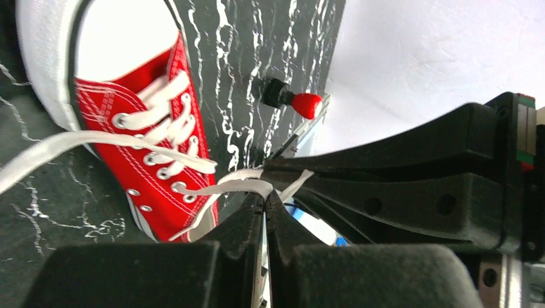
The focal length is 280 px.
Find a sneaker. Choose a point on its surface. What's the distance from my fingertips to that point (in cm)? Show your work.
Where the fingertips would meet: at (263, 189), depth ≈ 14.9 cm
Sneaker: at (103, 46), depth ≈ 12.4 cm
Ahead = object depth - fingertip depth = 12.4 - 14.9 = -2.5 cm
Right of the fingertips ≈ -7.2 cm
Down from the fingertips ≈ -6.8 cm
Total distance = sqrt(ahead^2 + right^2 + down^2) = sqrt((-2.5)^2 + (-7.2)^2 + (-6.8)^2) = 10.2 cm
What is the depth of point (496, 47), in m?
0.497
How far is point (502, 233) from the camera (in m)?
0.086
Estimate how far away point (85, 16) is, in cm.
11.2
